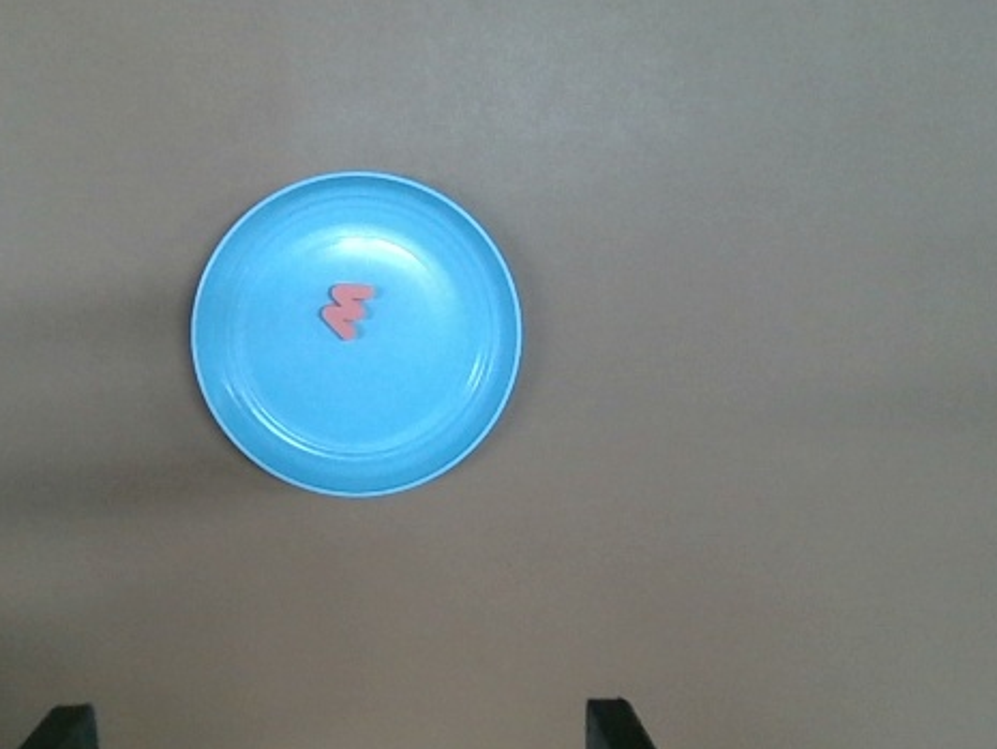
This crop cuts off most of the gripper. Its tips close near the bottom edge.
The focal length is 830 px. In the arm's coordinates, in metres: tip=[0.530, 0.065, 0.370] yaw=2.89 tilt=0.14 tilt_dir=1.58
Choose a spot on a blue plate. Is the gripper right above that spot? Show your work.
Blue plate: at (359, 327)
Going straight down, the gripper lands at: (354, 361)
Gap right in the picture ≈ 0.004 m
Gap up in the picture ≈ 0.022 m
Picture right, in the arm's axes = (cos(yaw), sin(yaw)) = (cos(2.89), sin(2.89)) = (-0.969, 0.249)
Picture up, in the arm's axes = (-sin(yaw), cos(yaw)) = (-0.249, -0.969)
Move = gap right × picture right + gap up × picture up = 0.004 × (-0.969, 0.249) + 0.022 × (-0.249, -0.969) = (-0.009, -0.020) m
Target = tip + move = (0.530, 0.065) + (-0.009, -0.020) = (0.521, 0.045) m
Length of the move = √((-0.009)² + (-0.020)²) = 0.022 m
Lined up (within 0.02 m)? 0.022 ≥ 0.02, so no
